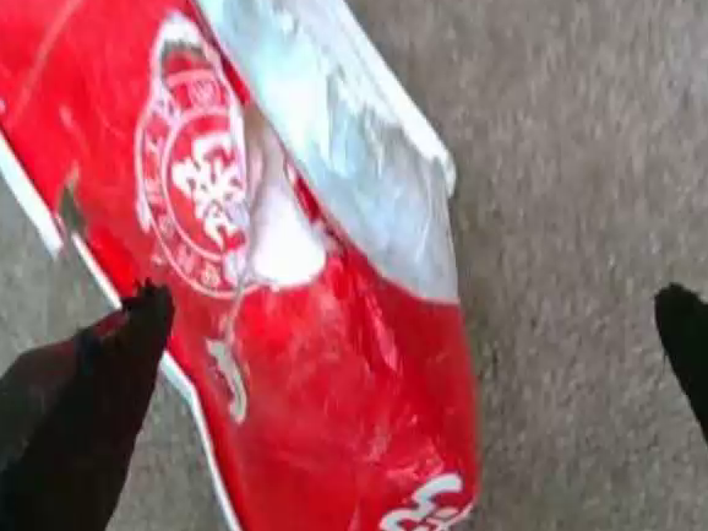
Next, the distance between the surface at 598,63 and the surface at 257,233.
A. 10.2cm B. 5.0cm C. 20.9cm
A. 10.2cm
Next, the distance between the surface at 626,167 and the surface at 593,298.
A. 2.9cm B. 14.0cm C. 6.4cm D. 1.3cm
A. 2.9cm
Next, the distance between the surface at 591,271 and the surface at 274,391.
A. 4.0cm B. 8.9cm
B. 8.9cm
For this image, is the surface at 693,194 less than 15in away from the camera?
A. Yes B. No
A. Yes
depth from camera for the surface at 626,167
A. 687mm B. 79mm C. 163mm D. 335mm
C. 163mm
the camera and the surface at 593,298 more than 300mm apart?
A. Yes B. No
B. No
